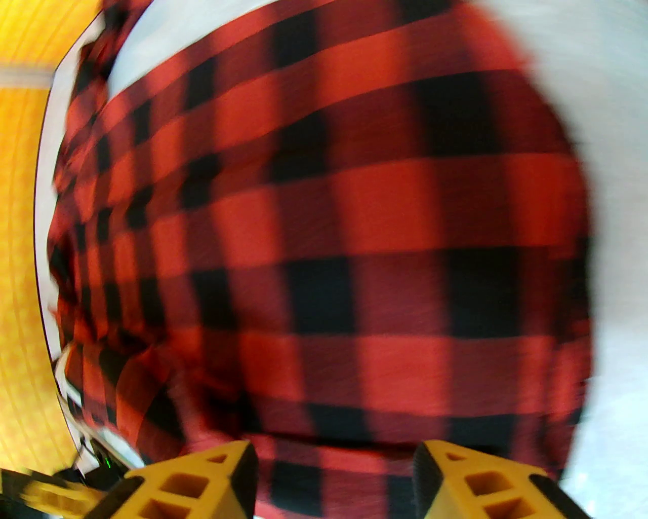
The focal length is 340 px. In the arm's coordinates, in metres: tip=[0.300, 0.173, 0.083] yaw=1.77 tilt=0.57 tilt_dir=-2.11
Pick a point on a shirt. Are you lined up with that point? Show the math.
Shirt: at (354, 228)
Going straight down, the gripper lands at: (391, 364)
Gap right in the image ≈ -0.019 m
Gap up in the image ≈ 0.063 m
Image right, in the arm's axes = (cos(yaw), sin(yaw)) = (cos(1.77), sin(1.77)) = (-0.198, 0.980)
Image up, in the arm's axes = (-sin(yaw), cos(yaw)) = (-0.980, -0.198)
Move = gap right · image right + gap up · image up = -0.019 · (-0.198, 0.980) + 0.063 · (-0.980, -0.198) = (-0.058, -0.031) m
Goal = tip + move = (0.300, 0.173) + (-0.058, -0.031) = (0.242, 0.142) m
Distance to move = √((-0.058)² + (-0.031)²) = 0.066 m
Lined up (within 0.02 m)? 0.066 ≥ 0.02, so no
